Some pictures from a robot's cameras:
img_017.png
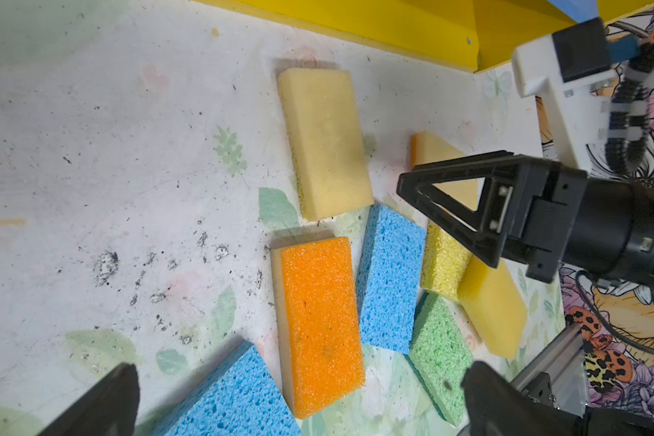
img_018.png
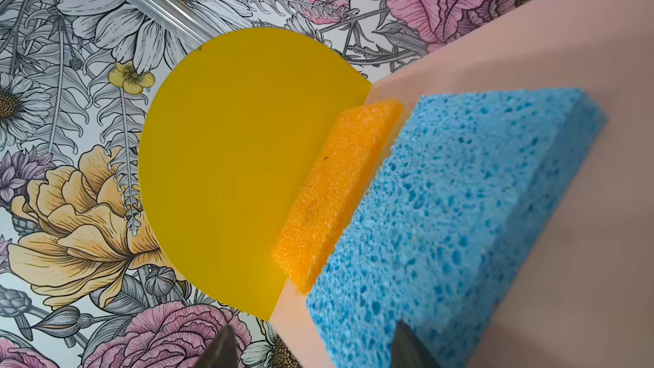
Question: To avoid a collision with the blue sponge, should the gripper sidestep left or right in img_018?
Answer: left

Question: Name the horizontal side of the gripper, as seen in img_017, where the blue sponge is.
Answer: left

